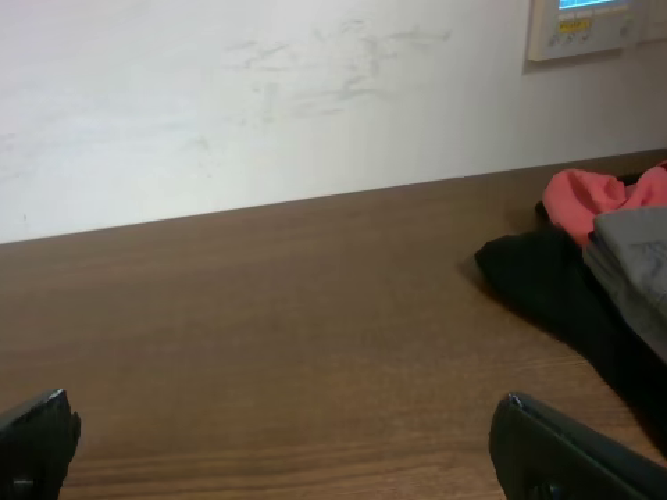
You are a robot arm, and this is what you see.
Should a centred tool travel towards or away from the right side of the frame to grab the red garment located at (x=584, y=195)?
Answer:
Towards
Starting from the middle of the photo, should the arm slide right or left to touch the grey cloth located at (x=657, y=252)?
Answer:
Right
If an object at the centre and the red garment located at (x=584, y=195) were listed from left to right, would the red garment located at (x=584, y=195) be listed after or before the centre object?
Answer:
After
